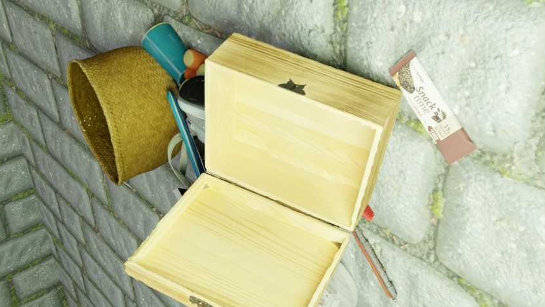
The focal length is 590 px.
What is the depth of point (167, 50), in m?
1.229
